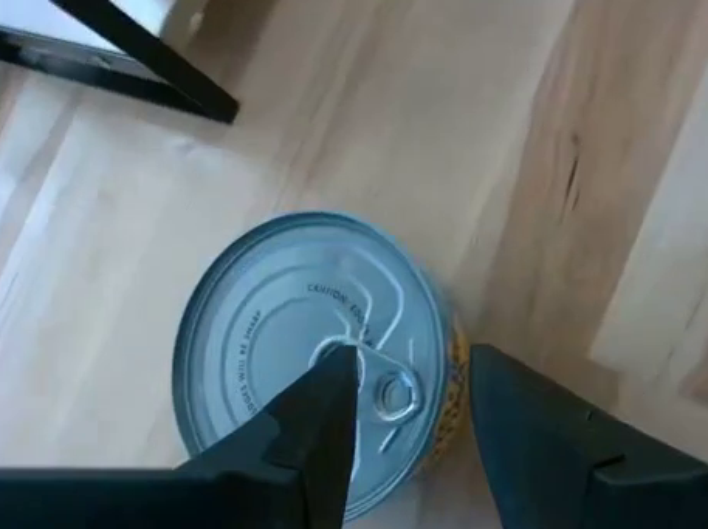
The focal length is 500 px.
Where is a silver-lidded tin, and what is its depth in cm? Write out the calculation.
Pixel: (313, 286)
Opposite edges: (191, 300), (459, 415)
Size in the image = √((459 - 191)² + (415 - 300)²) = 292 px
Real size ≈ 8.6 cm
Depth = focal length · real size / size in the image = 500 · 8.6 / 292 = 14.7 cm
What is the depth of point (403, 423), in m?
0.12
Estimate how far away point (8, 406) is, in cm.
23.2
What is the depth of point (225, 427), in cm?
14.1
